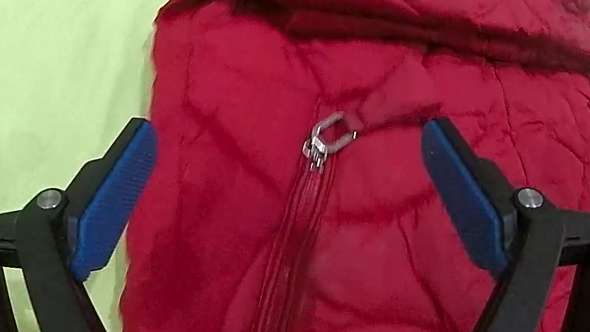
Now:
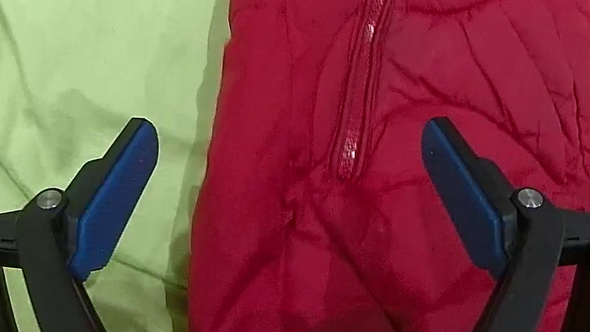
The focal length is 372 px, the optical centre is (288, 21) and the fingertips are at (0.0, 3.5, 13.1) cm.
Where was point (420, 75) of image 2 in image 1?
[347, 303]
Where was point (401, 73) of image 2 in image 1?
[323, 302]
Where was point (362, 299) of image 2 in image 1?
out of view
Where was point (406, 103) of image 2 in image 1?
out of view
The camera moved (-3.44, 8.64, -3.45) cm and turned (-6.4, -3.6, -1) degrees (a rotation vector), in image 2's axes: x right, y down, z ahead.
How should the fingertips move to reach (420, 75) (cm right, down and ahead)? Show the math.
Match in image 1: (347, 303)
Lens distortion: too large to triangulate
Estimated depth: about 18.0 cm
Right of the camera: about 6.7 cm
Down from the camera: about 2.8 cm
From the fingertips = (right, down, depth) - fingertips = (6.7, 2.8, 18.0) - (0.0, 3.5, 13.1) = (6.7, -0.7, 4.9) cm
Between the fingers? no
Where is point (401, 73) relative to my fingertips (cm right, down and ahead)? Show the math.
Match in image 1: (323, 302)
Lens distortion: too large to triangulate
Estimated depth: about 18.0 cm
Right of the camera: about 5.7 cm
Down from the camera: about 2.6 cm
From the fingertips = (right, down, depth) - fingertips = (5.7, 2.6, 18.0) - (0.0, 3.5, 13.1) = (5.7, -0.9, 4.9) cm
Between the fingers? no
